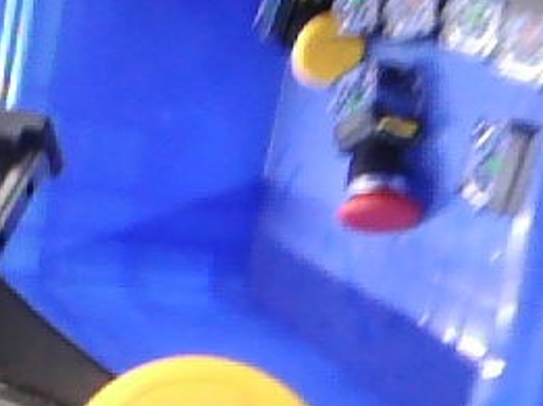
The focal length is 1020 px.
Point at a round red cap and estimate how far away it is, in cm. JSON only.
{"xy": [379, 211], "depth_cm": 45.5}
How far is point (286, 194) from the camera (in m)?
0.57
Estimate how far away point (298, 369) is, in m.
0.50
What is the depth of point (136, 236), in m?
0.58
